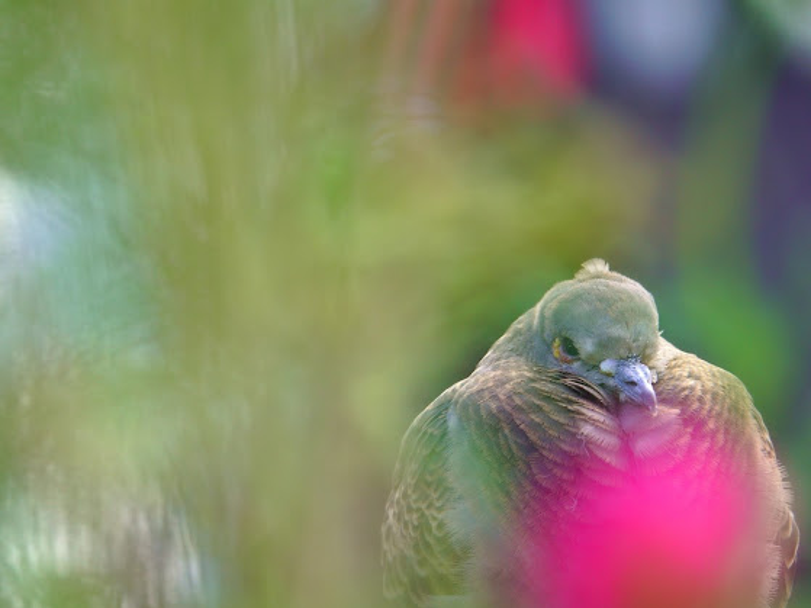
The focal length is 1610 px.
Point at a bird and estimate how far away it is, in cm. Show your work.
Pixel: (597, 488)
Endpoints: (417, 418), (794, 569)
Apparent size = √((794 - 417)² + (569 - 418)²) = 406 px
True size ≈ 11.8 cm
Distance from the camera = focal length × true size / apparent size = 1610 × 11.8 / 406 = 46.8 cm
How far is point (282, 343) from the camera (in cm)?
33.0
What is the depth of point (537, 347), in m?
0.51
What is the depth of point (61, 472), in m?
0.33
